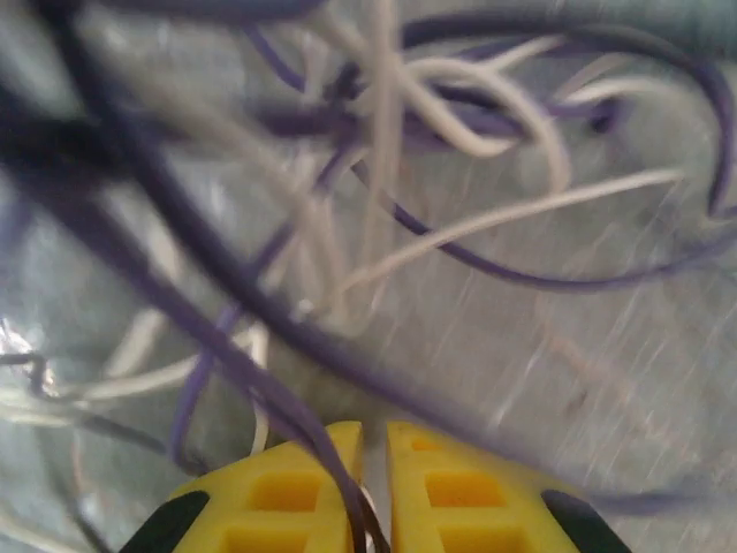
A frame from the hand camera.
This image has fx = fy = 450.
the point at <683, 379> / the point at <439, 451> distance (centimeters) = 9
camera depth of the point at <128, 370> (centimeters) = 8
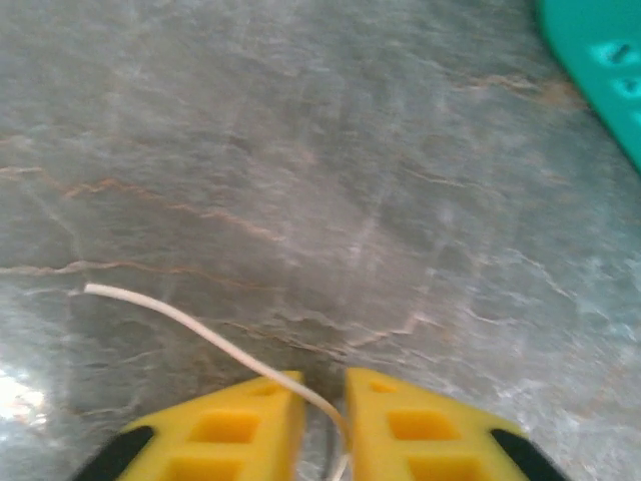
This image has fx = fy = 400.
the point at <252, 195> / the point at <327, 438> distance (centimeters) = 6
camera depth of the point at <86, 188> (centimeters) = 7
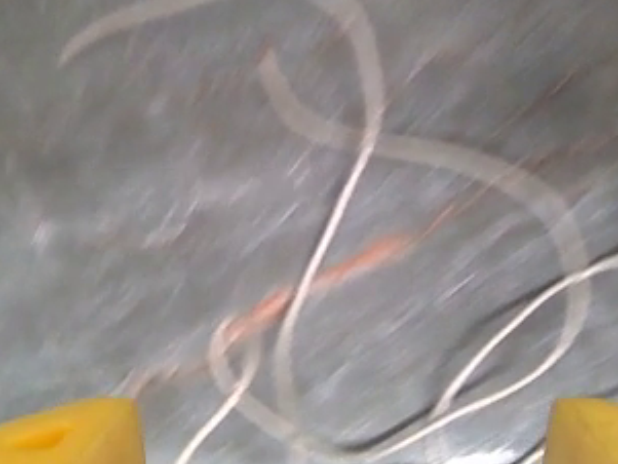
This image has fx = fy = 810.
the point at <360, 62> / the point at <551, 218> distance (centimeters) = 7
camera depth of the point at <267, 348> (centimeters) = 20
